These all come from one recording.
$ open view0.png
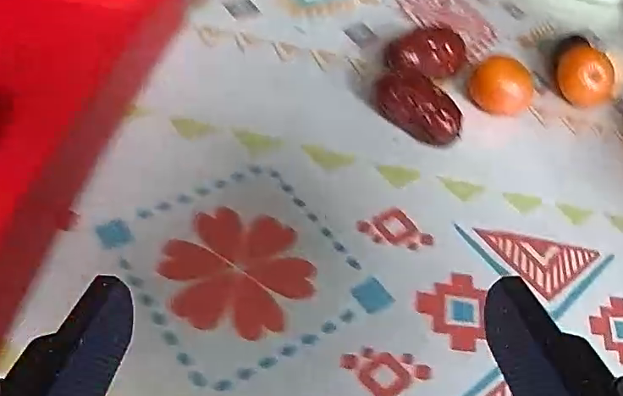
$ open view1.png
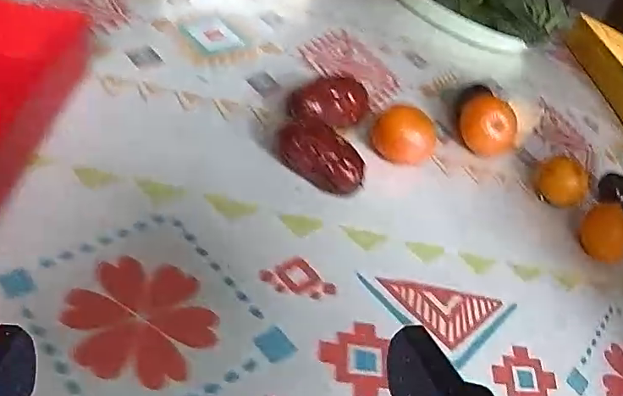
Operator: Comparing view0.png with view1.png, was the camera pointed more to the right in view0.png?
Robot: No
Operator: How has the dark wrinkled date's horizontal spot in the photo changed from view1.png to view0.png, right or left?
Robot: Right
